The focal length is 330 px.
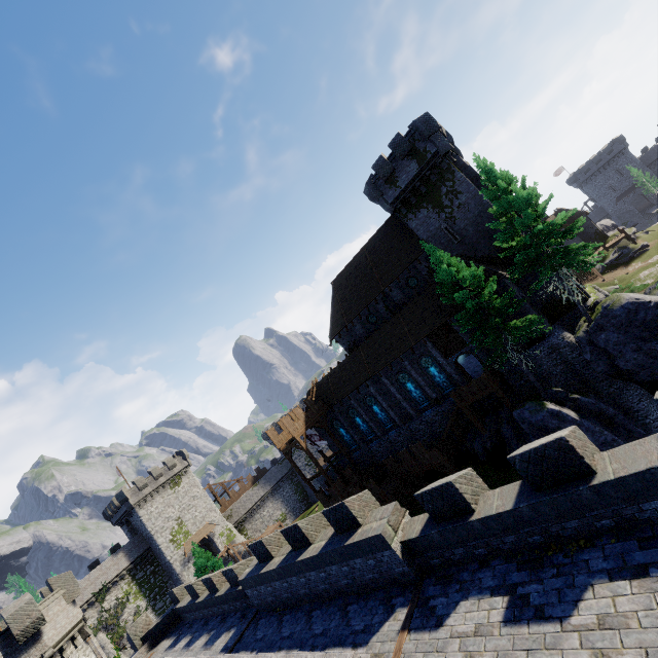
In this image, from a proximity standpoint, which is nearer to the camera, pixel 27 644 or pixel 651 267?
pixel 27 644

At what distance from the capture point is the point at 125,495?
48.8 meters

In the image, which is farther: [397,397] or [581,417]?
[397,397]

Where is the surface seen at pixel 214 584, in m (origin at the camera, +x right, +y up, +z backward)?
(-6.39, -14.23, -18.33)

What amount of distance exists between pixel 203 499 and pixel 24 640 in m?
37.5

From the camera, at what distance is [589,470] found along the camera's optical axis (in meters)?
6.86

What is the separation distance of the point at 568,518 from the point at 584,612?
5.51 ft

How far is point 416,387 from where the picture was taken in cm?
3192

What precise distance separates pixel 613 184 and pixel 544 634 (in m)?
102

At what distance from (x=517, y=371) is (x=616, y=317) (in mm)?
7668

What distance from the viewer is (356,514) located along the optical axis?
1105cm

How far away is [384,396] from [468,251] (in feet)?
52.9

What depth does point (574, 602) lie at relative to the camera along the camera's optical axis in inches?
240

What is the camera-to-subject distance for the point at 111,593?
44750 millimetres

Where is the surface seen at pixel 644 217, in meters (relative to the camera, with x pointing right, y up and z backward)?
(72.31, 25.60, -75.50)

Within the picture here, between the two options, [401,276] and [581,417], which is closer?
[581,417]

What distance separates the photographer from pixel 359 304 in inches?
1410

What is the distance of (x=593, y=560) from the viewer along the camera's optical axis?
6.49m

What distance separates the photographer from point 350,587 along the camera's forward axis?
1116 centimetres

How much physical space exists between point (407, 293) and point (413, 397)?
10.3 meters

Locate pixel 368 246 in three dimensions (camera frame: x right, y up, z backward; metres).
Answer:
(4.37, 9.13, -36.31)

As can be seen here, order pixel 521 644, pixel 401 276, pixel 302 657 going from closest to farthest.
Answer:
1. pixel 521 644
2. pixel 302 657
3. pixel 401 276

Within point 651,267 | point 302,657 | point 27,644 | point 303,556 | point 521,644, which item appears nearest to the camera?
point 521,644
